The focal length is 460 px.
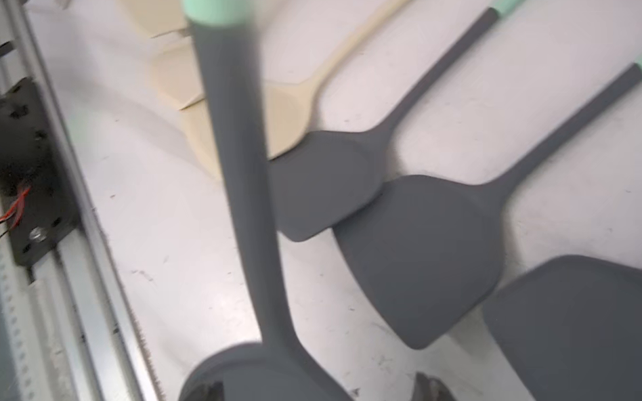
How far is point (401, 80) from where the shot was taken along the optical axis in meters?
0.339

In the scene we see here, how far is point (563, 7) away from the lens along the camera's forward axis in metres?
0.310

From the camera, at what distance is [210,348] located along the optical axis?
33.2 centimetres

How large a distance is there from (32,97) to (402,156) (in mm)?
398

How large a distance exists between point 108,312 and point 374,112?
258mm

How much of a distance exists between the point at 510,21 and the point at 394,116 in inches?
4.17

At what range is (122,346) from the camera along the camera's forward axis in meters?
0.359

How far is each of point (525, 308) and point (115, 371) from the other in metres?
0.290

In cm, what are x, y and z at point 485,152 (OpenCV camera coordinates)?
(10.9, -3.1, 30.3)

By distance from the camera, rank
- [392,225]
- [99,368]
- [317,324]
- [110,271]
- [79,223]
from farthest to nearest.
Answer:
[79,223]
[110,271]
[99,368]
[317,324]
[392,225]

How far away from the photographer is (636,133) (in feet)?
0.900

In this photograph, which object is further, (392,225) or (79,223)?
(79,223)

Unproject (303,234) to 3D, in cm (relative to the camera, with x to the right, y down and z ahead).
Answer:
(-1.1, 1.7, 27.2)

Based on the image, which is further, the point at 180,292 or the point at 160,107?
the point at 160,107

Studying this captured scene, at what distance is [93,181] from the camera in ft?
1.368

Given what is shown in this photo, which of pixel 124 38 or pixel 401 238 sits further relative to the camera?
pixel 124 38

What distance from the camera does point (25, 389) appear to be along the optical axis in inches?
14.79

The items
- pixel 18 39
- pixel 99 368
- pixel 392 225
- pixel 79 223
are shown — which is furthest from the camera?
pixel 18 39

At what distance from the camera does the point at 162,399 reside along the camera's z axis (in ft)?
1.098

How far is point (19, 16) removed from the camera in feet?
1.763

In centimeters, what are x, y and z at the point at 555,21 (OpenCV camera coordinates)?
(16.4, -11.8, 30.9)

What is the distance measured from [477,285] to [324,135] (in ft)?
0.477

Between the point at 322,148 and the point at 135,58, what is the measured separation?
0.245m
